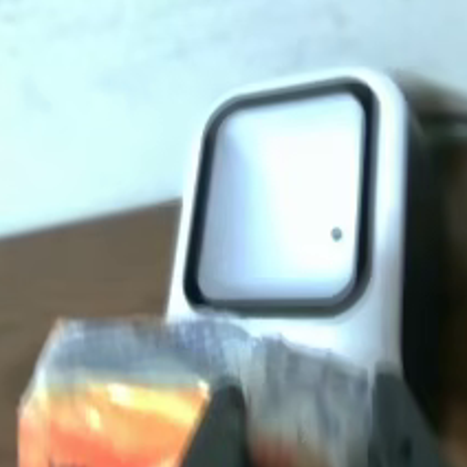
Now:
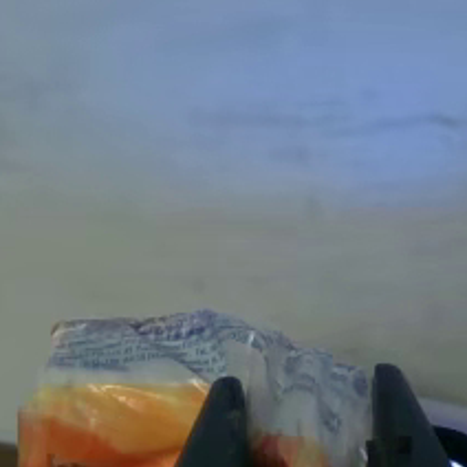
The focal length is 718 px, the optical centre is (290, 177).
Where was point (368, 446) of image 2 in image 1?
on the gripper
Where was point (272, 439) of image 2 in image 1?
on the gripper
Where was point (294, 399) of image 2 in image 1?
on the gripper
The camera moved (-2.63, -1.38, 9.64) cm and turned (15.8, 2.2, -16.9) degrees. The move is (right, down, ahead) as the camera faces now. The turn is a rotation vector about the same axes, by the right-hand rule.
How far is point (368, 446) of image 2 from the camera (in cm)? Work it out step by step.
Match in image 1: it moves with the camera, so can't triangulate
Depth by eye ≈ 7.3 cm
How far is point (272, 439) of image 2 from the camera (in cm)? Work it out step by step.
Match in image 1: it moves with the camera, so can't triangulate
Depth by eye ≈ 7.7 cm
